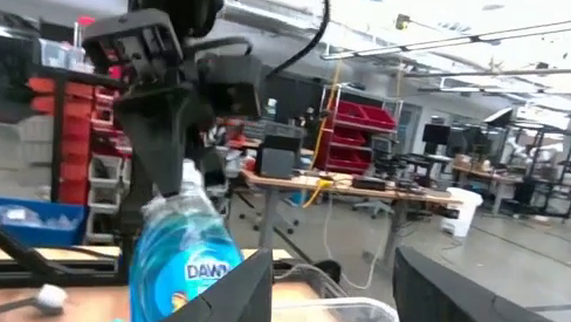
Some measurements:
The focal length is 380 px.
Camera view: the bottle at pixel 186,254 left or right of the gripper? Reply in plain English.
In the photo, the bottle at pixel 186,254 is found to the left of the gripper.
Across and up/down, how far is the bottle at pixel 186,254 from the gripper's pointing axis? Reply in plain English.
In the gripper frame, pointing the fingers straight at the bottle at pixel 186,254 calls for a shift of 7.3 cm left and 5.4 cm down.
